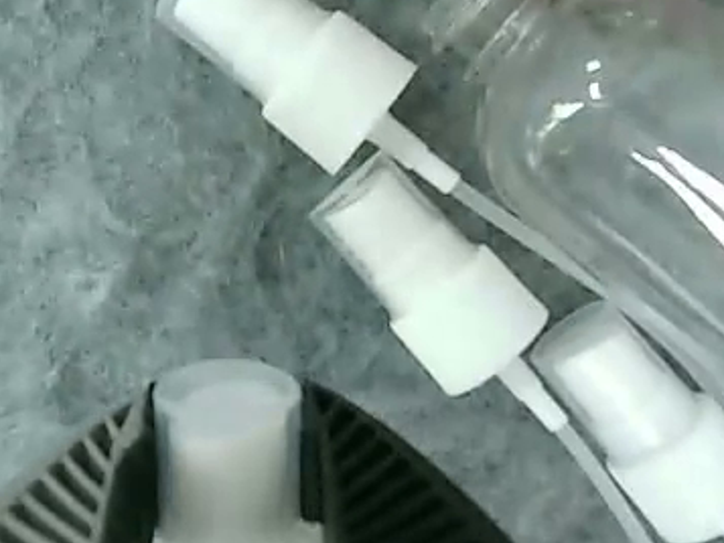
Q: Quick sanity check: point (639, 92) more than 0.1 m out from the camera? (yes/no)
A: Yes
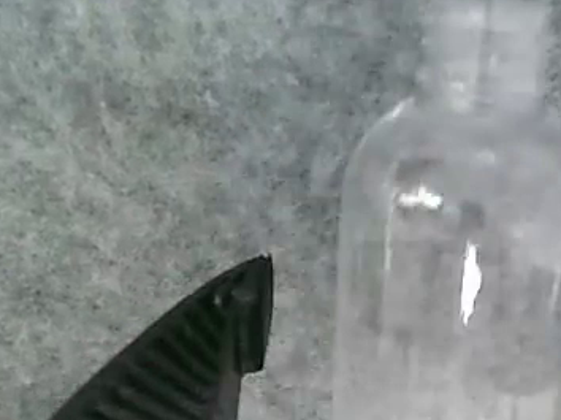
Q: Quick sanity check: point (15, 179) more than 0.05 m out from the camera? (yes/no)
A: Yes
